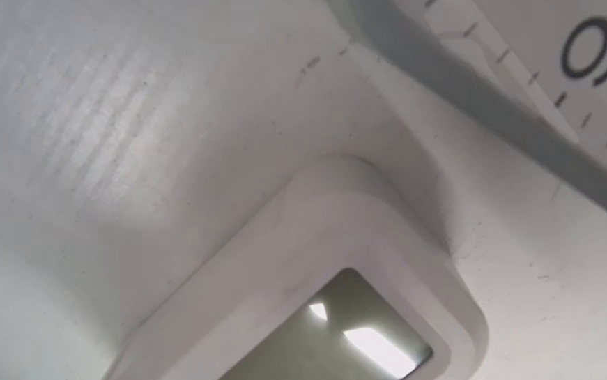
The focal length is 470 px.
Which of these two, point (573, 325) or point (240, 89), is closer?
point (240, 89)

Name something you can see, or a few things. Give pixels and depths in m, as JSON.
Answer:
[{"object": "white digital alarm clock", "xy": [281, 371], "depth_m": 0.101}]

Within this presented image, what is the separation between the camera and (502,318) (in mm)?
133

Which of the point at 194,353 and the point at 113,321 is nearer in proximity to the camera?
the point at 194,353

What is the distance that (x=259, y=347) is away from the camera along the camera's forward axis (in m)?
0.10

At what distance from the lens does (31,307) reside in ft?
0.40

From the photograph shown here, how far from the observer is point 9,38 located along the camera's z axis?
10.0 cm

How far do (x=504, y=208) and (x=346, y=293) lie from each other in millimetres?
54

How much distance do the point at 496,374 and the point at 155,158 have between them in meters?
0.12

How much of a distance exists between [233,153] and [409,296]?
5.0 centimetres

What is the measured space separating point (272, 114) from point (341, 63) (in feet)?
0.06

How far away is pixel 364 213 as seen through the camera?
92mm

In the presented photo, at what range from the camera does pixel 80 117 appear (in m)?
0.10

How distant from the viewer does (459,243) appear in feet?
0.41

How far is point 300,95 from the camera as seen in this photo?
0.11m

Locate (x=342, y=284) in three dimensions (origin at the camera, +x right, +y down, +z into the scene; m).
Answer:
(0.009, 0.019, 0.095)

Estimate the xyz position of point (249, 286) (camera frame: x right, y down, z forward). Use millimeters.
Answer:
(-10, 18, 94)
